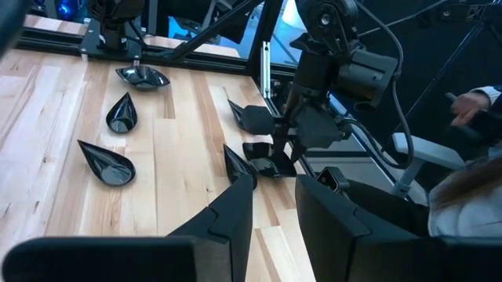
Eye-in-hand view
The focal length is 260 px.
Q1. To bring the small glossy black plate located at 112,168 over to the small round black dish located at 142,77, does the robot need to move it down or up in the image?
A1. Up

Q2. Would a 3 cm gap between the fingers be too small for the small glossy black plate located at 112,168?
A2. Yes

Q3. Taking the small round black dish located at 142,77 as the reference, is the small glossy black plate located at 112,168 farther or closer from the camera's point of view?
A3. Closer

